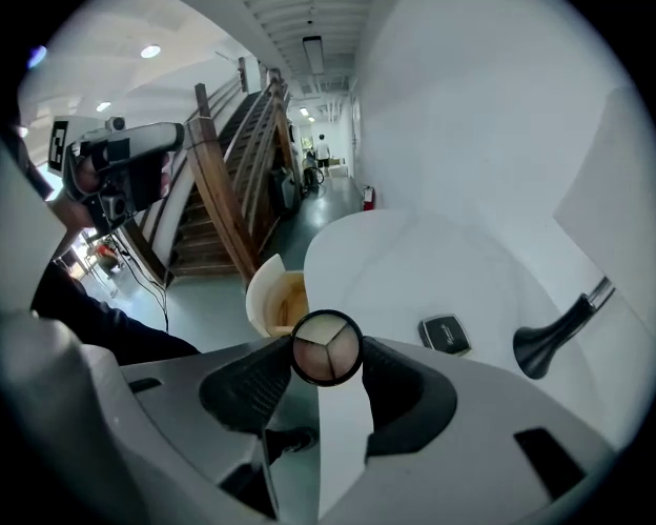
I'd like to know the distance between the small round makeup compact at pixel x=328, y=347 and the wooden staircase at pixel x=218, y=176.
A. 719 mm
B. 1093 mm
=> B.
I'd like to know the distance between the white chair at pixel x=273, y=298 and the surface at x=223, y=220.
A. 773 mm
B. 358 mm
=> A.
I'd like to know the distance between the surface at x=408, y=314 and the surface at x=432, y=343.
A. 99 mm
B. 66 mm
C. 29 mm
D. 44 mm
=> B.
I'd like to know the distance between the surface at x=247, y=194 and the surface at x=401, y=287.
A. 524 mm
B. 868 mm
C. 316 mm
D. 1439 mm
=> D.
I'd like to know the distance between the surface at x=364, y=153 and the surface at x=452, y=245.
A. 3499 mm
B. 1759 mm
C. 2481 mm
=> C.
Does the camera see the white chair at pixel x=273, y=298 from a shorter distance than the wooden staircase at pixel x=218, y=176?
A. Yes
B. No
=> A.
